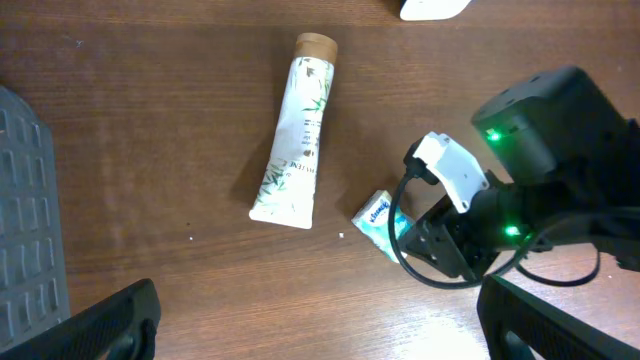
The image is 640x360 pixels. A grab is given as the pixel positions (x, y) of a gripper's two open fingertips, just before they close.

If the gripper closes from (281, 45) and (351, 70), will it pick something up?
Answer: No

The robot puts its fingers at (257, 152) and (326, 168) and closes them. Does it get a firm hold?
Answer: Yes

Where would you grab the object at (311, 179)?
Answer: [[258, 130], [331, 144]]

